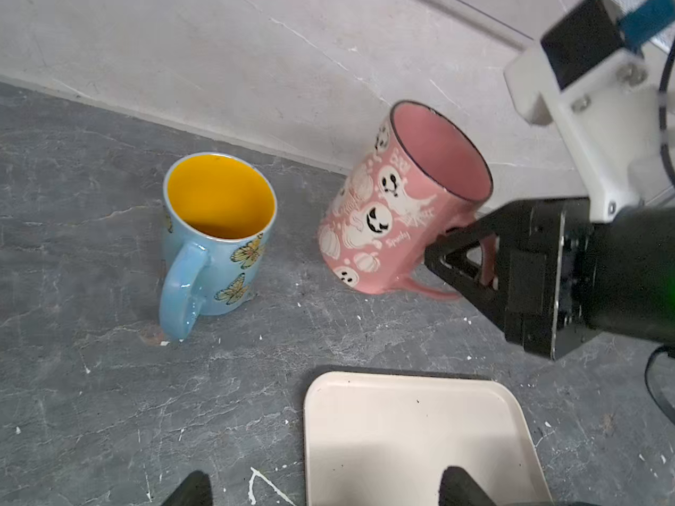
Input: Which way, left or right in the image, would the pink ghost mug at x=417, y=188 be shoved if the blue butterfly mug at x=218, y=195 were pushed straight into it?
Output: Right.
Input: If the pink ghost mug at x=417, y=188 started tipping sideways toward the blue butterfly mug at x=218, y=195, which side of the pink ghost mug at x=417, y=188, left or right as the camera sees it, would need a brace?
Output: Left.
